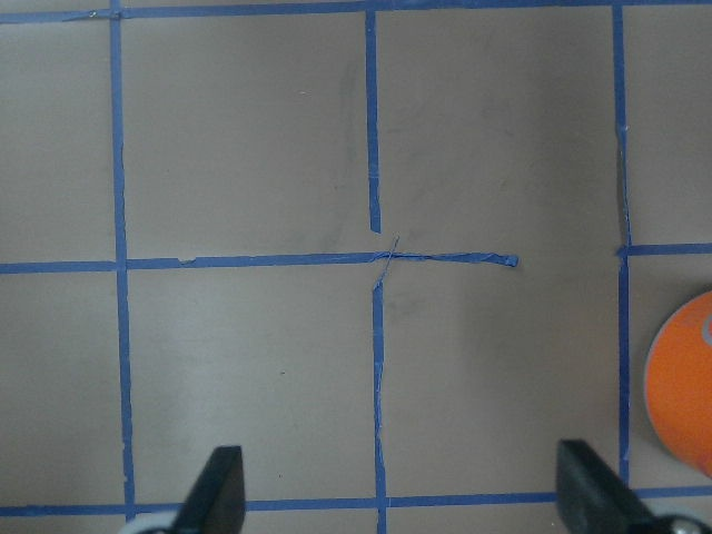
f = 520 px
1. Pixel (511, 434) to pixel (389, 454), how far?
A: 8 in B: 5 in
B
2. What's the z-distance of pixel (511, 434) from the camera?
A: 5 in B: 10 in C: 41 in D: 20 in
D
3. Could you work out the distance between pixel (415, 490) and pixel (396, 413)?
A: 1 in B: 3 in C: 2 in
B
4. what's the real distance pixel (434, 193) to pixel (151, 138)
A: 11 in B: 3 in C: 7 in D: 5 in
A
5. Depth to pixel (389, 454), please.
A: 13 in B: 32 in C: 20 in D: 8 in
C
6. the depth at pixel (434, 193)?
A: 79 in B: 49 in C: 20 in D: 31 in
C
